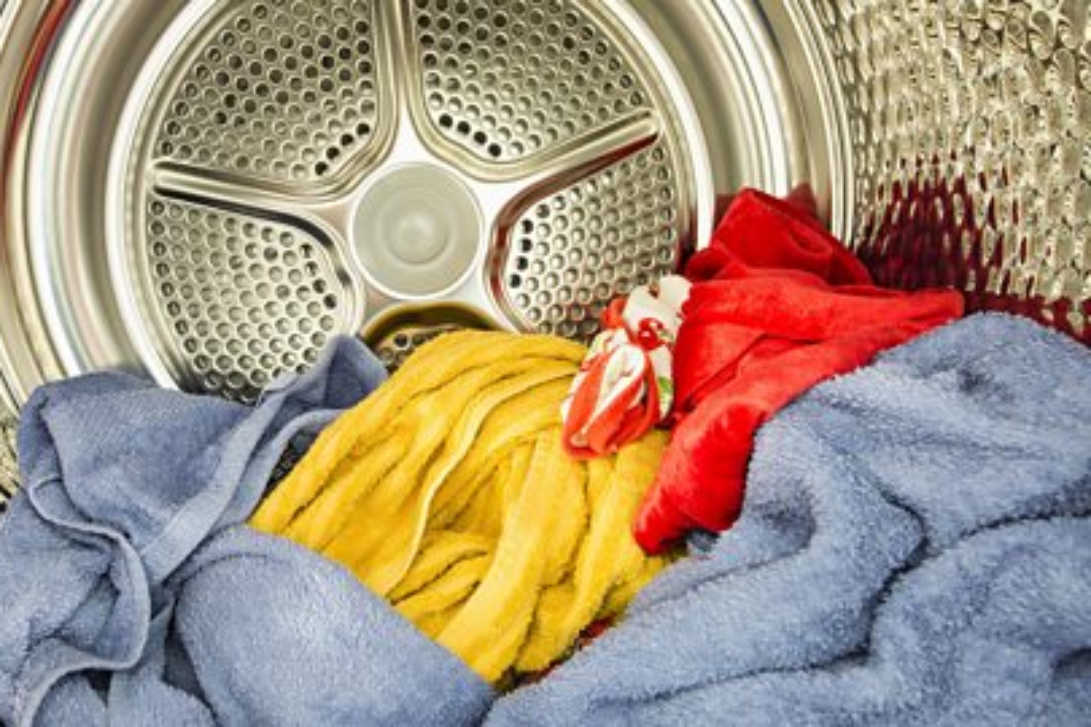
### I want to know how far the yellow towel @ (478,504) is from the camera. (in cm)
About 104.5 cm from the camera.

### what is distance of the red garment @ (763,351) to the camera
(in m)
0.964 m or so.

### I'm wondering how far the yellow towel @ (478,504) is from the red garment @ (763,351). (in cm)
It comes to 18.4 cm.

